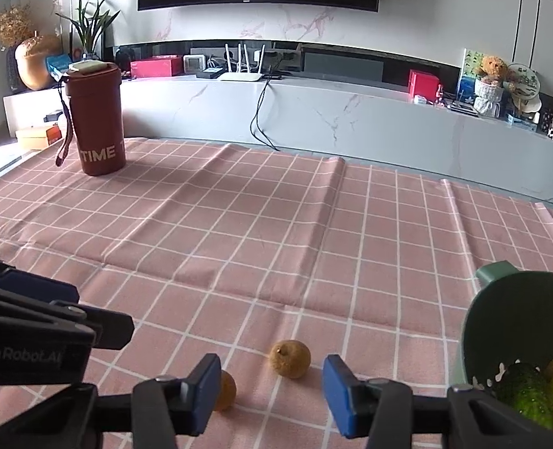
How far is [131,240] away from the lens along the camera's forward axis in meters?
0.377

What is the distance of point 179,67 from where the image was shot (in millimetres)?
1936

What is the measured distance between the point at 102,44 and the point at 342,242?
7.324 feet

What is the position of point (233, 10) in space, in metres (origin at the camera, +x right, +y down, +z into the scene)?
(-0.215, -1.123, 1.763)

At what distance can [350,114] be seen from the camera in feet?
5.456

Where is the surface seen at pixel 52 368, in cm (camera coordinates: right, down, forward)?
(-6.5, 4.0, 9.1)

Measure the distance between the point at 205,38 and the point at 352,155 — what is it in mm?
1011

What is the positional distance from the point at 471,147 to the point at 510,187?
291 millimetres

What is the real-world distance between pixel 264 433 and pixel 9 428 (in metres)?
0.182

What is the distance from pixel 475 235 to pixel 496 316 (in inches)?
9.01

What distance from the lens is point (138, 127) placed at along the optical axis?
1.927 metres

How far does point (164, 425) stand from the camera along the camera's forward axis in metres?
0.069

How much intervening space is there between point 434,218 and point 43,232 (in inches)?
18.61

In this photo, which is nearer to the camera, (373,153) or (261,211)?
(261,211)

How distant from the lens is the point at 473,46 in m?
1.560

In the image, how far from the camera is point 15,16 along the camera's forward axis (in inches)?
68.96

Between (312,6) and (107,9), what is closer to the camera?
(312,6)

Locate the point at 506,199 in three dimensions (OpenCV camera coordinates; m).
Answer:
(0.361, -0.050, 0.524)

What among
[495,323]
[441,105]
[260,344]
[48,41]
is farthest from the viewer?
[48,41]

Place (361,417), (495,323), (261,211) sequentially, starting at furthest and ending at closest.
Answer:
(261,211), (495,323), (361,417)

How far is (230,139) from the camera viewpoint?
1.851 metres

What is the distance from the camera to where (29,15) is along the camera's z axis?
6.159 feet

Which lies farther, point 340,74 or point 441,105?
point 340,74
